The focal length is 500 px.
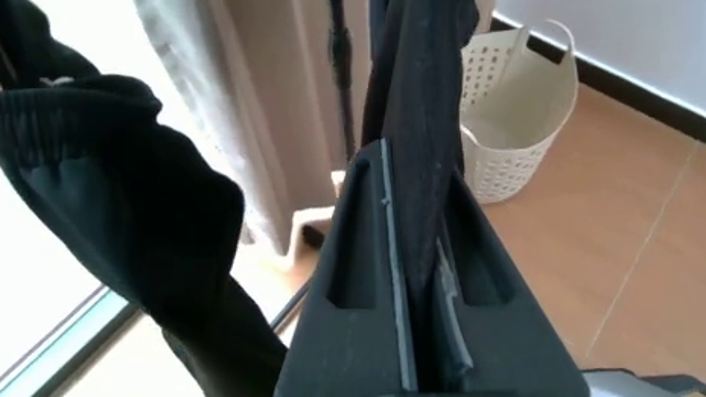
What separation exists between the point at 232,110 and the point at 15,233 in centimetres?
61.8

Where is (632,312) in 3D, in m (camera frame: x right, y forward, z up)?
(0.718, 1.269, -0.293)

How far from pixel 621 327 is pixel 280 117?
99.2cm

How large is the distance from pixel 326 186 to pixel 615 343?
834 millimetres

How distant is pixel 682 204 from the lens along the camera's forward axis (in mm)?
1417

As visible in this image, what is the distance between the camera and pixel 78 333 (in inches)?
49.79

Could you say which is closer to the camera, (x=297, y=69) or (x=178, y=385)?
(x=297, y=69)

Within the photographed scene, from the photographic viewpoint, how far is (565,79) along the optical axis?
1.283 meters

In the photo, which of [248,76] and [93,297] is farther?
[93,297]

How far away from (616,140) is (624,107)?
15.1 centimetres

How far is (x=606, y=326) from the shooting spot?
49.43 inches

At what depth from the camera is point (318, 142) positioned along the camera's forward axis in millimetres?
1177

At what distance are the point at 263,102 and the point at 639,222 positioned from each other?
109.9 centimetres

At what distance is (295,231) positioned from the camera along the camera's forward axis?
1423 mm

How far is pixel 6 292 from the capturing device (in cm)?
115.3

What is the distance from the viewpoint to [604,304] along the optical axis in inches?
50.61

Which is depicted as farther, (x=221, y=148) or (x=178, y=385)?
(x=178, y=385)

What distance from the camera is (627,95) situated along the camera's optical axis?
156.8 cm

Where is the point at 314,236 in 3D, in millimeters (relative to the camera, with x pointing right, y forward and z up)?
(-109, 1419, -105)

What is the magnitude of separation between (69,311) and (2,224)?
0.350 m

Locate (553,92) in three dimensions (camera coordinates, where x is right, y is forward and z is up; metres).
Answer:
(0.548, 1.340, 0.293)
